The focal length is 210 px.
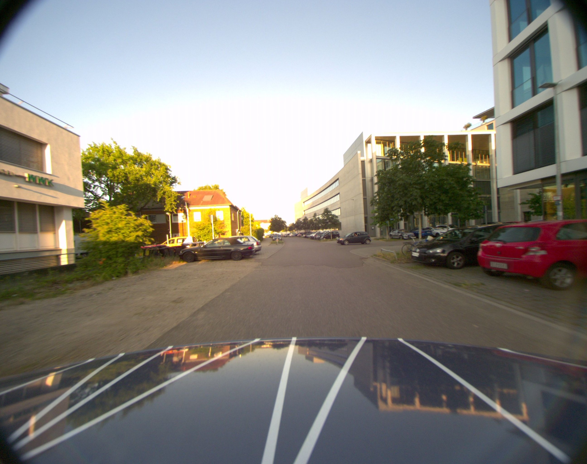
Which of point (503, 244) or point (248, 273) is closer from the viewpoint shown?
point (503, 244)

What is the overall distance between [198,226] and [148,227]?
1725 cm

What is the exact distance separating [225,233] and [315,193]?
45.4 meters

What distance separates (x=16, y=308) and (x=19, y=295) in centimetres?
121

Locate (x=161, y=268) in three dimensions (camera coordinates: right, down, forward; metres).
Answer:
(-6.84, 1.73, 10.55)

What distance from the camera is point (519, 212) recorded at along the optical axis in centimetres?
3810

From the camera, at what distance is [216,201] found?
30.3 metres

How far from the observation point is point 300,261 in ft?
37.4

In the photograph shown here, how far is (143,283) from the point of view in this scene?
769 cm

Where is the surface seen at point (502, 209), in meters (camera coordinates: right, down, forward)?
(47.48, -5.70, 47.01)

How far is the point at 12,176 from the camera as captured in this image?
994cm

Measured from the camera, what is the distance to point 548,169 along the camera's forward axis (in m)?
9.23

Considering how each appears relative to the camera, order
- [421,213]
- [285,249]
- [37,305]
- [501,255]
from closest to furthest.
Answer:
[501,255] → [37,305] → [421,213] → [285,249]

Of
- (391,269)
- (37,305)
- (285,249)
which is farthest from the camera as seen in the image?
(285,249)

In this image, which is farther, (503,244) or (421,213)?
(421,213)

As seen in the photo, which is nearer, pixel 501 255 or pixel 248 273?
pixel 501 255

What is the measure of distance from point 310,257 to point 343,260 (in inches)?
97.1

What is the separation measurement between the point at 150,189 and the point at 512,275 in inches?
1130

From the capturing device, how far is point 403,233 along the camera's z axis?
28.4m

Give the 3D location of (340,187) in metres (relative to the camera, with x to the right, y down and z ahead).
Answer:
(10.48, -10.90, 47.64)

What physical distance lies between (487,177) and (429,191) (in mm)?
57563

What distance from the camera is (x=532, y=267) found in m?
4.54

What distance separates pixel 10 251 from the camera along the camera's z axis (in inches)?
414
